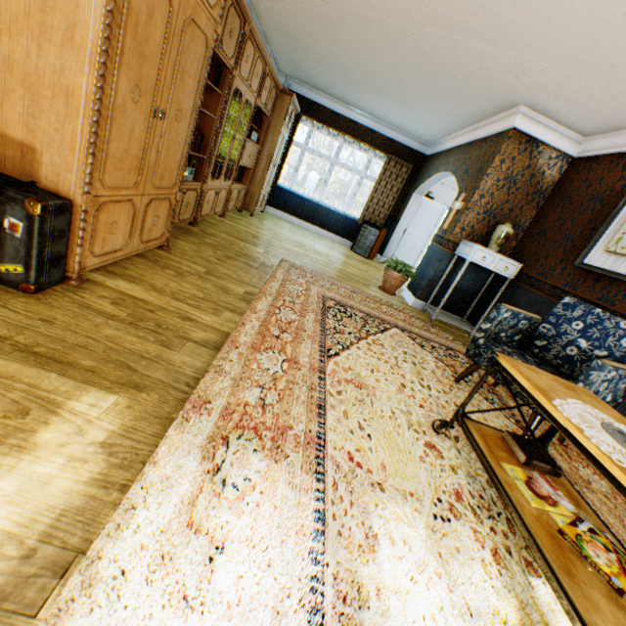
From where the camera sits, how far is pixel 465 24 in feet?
10.6

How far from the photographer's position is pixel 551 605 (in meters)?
1.35

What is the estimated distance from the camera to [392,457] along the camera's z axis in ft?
5.87

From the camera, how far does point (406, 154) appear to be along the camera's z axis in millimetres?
8320

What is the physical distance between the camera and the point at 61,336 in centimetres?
165

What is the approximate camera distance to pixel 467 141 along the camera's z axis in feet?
19.4

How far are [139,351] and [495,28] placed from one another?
4.34 metres

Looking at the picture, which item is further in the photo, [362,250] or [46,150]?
[362,250]

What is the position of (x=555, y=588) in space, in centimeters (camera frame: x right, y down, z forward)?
(91, 104, 118)

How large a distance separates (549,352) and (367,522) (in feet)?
8.83

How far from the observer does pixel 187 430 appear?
141 centimetres

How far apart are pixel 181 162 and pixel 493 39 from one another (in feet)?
11.3

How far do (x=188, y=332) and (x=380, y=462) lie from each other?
1.47 meters

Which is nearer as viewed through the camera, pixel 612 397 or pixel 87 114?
pixel 87 114

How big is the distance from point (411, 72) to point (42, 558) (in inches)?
245

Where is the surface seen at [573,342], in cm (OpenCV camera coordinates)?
(244, 28, 293)

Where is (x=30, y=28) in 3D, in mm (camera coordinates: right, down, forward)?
(-1435, -1445, 1592)

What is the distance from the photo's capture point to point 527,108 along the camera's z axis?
427 centimetres

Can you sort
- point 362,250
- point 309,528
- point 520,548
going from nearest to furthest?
point 309,528, point 520,548, point 362,250

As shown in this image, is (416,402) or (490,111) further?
(490,111)

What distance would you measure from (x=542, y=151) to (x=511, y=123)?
64 cm

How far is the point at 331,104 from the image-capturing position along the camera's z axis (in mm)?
7930

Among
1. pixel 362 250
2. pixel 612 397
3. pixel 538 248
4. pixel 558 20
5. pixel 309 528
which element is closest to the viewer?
pixel 309 528
